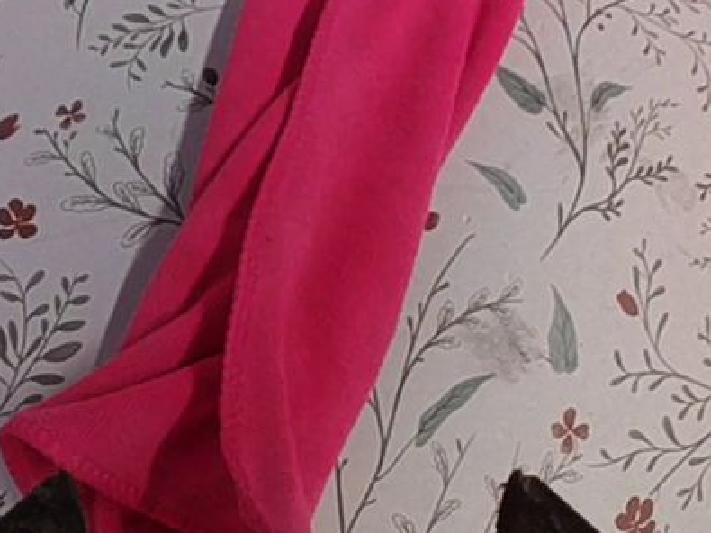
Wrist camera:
estimated 3D distance, the spot at pixel (238,519) to the spot at pixel (692,317) (centimetres) = 19
estimated 3D distance, the spot at pixel (528,155) to the spot at pixel (285,125) (centimetres) = 10
the spot at pixel (528,155) depth (centimetres) = 23
the spot at pixel (249,242) distance from lens (centimetres) = 18
